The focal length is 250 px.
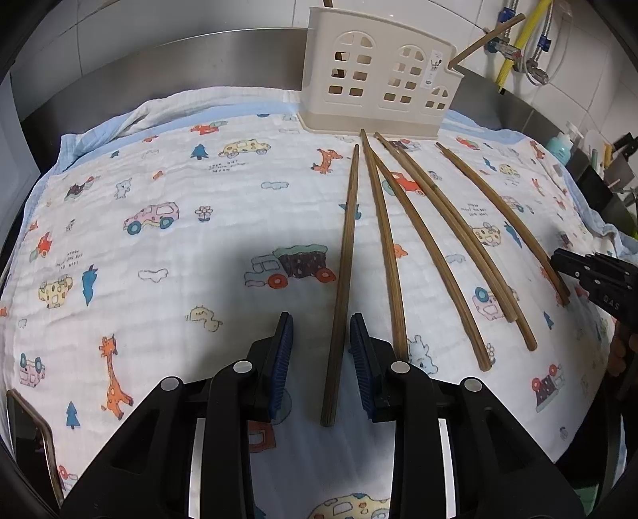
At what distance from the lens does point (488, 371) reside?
0.397 ft

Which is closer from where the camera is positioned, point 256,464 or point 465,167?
point 256,464

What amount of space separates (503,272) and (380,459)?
0.567 feet

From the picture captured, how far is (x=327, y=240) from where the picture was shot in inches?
6.42

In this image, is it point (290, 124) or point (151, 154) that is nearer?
point (151, 154)

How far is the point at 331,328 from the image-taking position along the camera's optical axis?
0.425ft

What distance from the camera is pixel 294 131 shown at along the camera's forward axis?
0.242 meters

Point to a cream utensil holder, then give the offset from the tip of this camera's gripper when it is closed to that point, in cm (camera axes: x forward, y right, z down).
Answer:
(379, 80), offset (7.1, 6.0, -21.9)

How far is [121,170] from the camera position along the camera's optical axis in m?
0.182

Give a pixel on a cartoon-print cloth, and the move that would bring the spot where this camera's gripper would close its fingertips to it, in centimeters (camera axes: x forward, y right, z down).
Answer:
[160,240], offset (1.4, -11.3, -4.7)

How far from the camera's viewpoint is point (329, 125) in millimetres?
243

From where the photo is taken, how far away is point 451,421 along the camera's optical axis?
2.44 inches

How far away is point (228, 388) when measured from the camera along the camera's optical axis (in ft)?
0.219

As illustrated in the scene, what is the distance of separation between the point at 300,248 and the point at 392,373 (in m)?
0.101

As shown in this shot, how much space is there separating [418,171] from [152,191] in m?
0.253

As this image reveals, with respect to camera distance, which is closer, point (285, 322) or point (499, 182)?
point (285, 322)

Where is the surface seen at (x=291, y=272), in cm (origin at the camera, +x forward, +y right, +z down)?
(14.5, -1.8, 0.9)

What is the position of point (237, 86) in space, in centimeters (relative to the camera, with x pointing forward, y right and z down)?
(26.4, -11.6, -23.7)

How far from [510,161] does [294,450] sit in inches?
19.81
